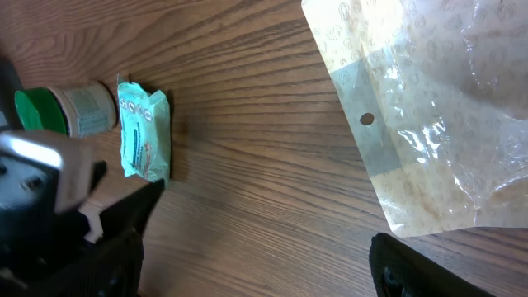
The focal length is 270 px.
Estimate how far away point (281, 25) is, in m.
0.188
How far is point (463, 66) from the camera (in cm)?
12.1
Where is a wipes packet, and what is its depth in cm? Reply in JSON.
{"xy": [143, 107], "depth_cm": 27.8}
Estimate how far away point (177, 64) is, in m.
0.259
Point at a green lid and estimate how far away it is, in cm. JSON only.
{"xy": [39, 111], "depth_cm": 28.1}
